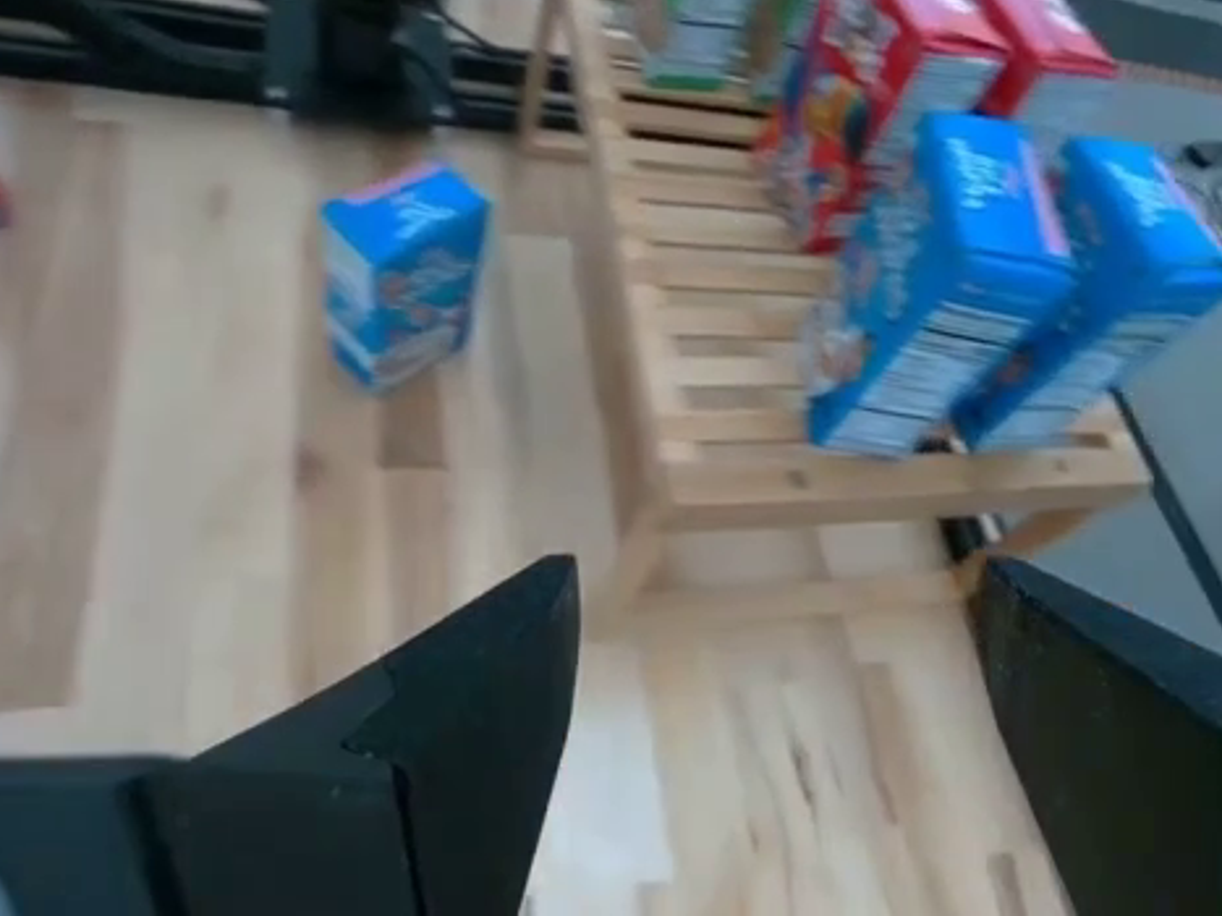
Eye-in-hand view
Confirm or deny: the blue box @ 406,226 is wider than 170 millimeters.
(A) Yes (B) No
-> (B) No
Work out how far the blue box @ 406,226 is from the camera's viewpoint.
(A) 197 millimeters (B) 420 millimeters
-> (B) 420 millimeters
